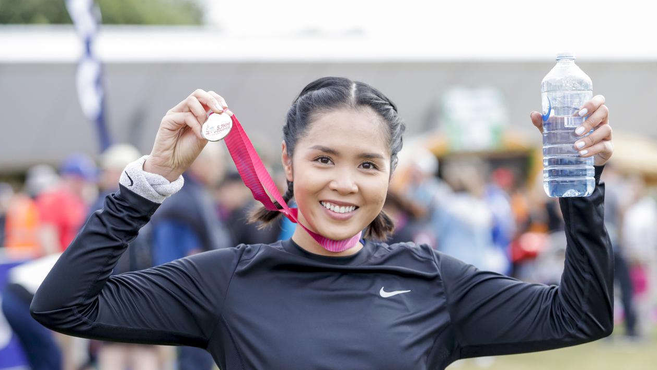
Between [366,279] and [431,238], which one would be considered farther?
[431,238]

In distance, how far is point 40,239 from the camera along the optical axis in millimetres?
7455

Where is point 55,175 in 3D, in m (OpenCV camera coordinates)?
(-6.13, -0.22, 17.56)

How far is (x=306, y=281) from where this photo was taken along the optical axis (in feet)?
7.54

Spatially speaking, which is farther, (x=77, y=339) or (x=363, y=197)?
(x=77, y=339)

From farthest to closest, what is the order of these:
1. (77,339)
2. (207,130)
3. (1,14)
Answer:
(1,14), (77,339), (207,130)

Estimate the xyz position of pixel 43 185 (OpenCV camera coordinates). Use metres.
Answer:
(-4.34, 0.00, 11.91)

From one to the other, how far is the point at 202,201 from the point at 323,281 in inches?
136

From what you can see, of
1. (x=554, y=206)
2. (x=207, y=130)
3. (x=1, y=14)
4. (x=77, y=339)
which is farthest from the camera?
(x=1, y=14)

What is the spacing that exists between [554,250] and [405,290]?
997cm

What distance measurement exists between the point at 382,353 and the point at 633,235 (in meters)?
9.00

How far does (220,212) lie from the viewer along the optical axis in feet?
29.3

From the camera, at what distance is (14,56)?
18.0m

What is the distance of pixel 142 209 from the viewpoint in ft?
7.06

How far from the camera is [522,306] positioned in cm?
236

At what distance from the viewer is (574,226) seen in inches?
86.4

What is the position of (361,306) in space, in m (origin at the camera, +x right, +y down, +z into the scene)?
(0.10, 0.35, 2.26)

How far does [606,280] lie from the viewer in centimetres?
219

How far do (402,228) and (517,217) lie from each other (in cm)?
800

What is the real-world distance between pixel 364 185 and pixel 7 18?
3601 cm

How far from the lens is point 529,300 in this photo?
2.36m

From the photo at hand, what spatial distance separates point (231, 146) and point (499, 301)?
37.4 inches
